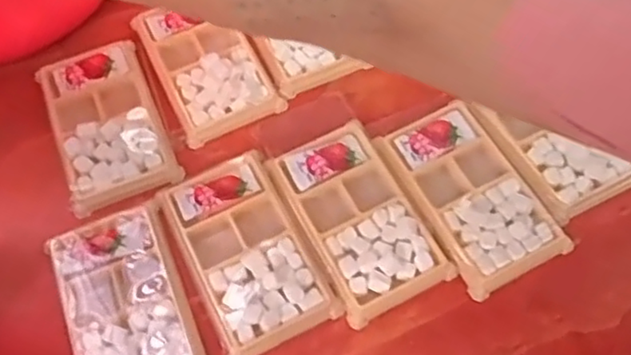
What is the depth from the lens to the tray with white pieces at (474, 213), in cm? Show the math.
Opposite edges: (423, 116), (523, 273)
Real size parallel to the image plane ≈ 13.0 cm
Size in the image = √((523 − 423)² + (273 − 116)²) = 186 px
Focal length ≈ 630 px
Depth = focal length × real size / size in the image = 630 × 13.0 / 186 = 44.0 cm
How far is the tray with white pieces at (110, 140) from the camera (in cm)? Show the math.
Opposite edges: (78, 54), (131, 197)
Real size parallel to the image plane ≈ 11.6 cm
Size in the image = √((131 − 78)² + (197 − 54)²) = 153 px
Depth = focal length × real size / size in the image = 630 × 11.6 / 153 = 47.8 cm
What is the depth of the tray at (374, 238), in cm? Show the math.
Opposite edges: (318, 138), (404, 301)
Real size parallel to the image plane ≈ 12.8 cm
Size in the image = √((404 − 318)² + (301 − 138)²) = 184 px
Depth = focal length × real size / size in the image = 630 × 12.8 / 184 = 43.8 cm
